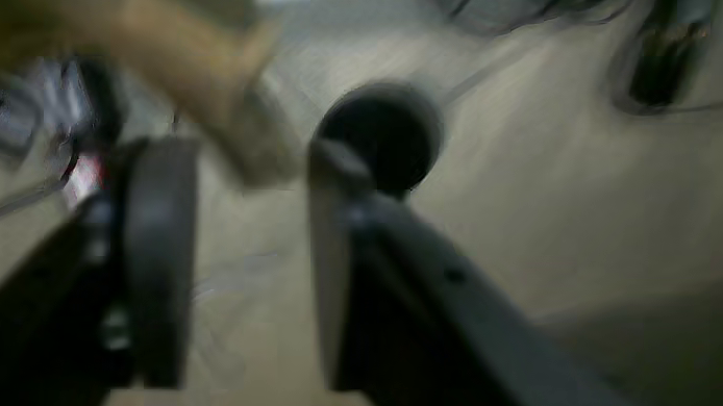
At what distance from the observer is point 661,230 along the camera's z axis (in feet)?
4.172

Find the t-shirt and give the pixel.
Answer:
(159, 54)

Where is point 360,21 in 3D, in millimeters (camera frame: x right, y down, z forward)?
(-7, -287, 941)

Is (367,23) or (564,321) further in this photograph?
(564,321)

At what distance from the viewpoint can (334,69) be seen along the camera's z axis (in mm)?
969

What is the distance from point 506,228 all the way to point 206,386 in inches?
28.92

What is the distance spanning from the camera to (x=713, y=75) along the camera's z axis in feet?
3.611

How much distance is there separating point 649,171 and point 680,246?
21.8 centimetres

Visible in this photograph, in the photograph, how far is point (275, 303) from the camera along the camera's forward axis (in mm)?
1168

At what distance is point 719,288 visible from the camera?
54.74 inches

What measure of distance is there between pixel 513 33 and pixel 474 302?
988mm

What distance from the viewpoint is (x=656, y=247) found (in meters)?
1.295

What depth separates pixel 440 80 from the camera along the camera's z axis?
1.013m

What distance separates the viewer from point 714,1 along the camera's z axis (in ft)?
3.384

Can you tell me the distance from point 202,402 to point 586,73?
3.386 ft

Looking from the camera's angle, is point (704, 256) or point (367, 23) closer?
point (367, 23)

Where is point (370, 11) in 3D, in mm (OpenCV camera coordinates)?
(7, -300, 937)
